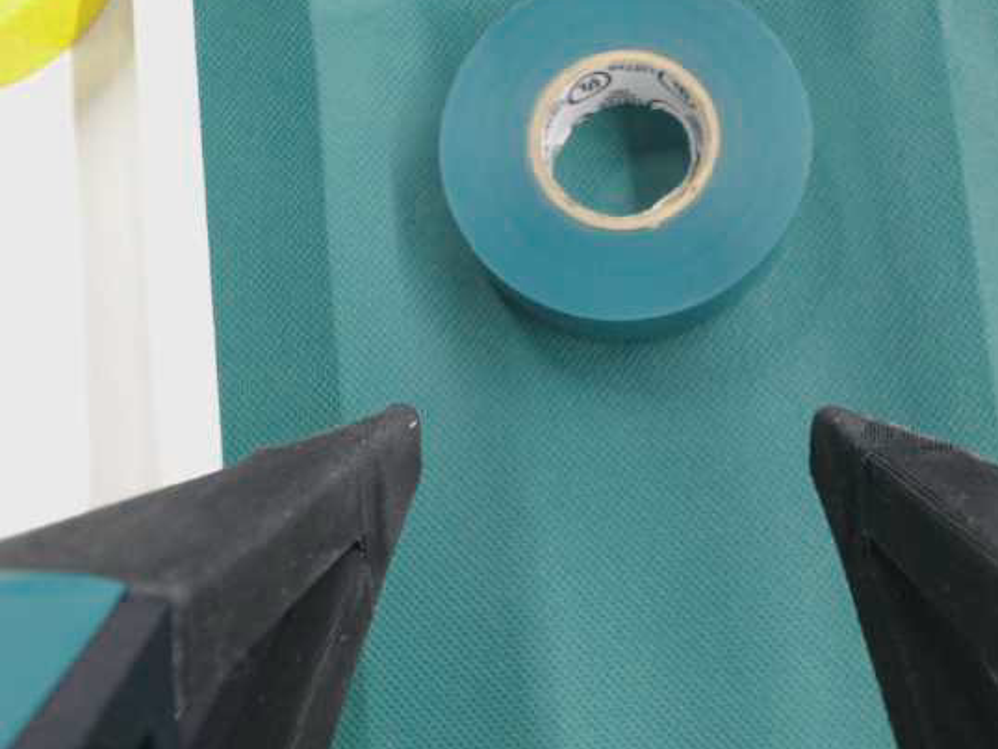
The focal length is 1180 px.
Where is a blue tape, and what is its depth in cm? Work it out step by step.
Location: (600, 282)
Endpoints: (440, 155), (809, 155)
Size in the image = 809 - 440 = 369 px
True size ≈ 7.1 cm
Depth = focal length * true size / size in the image = 1180 * 7.1 / 369 = 22.7 cm
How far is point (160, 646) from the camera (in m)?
0.090
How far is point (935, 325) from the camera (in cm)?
23.6
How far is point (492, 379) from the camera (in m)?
0.239
